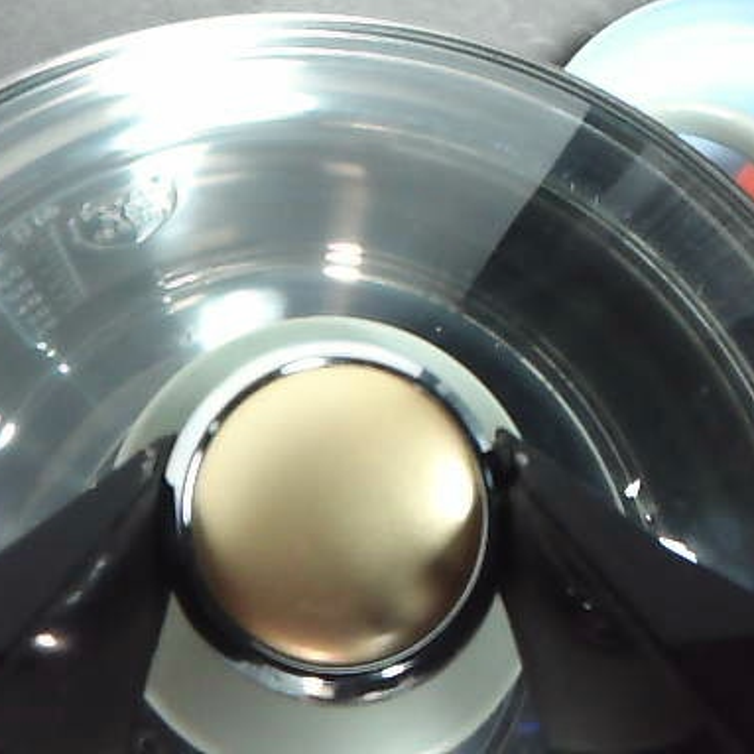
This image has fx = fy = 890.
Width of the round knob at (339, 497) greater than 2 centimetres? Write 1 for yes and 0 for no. 1
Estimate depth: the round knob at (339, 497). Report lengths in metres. 0.107 metres, roughly.
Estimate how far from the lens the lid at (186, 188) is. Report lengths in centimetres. It's 21.4 centimetres away.
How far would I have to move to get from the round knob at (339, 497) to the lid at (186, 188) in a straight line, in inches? Just about 4.8 inches.
